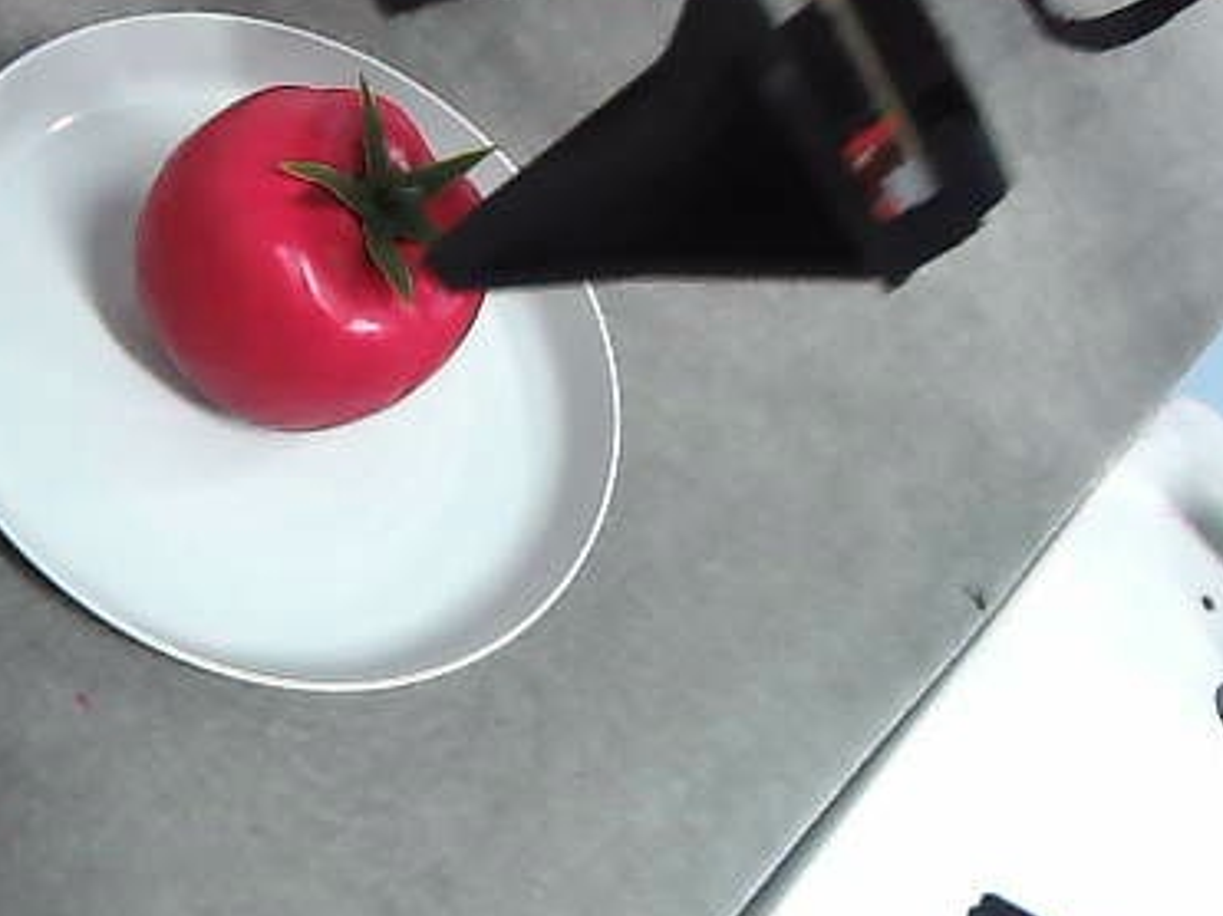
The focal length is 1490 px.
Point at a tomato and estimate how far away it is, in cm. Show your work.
Location: (291, 255)
Opposite edges: (301, 430), (315, 88)
Size in the image = √((315 - 301)² + (430 - 88)²) = 342 px
Actual size ≈ 7.7 cm
Distance from the camera = focal length · actual size / size in the image = 1490 · 7.7 / 342 = 33.5 cm
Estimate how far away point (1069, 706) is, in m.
0.47
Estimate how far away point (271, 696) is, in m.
0.36
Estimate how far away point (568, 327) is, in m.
0.42
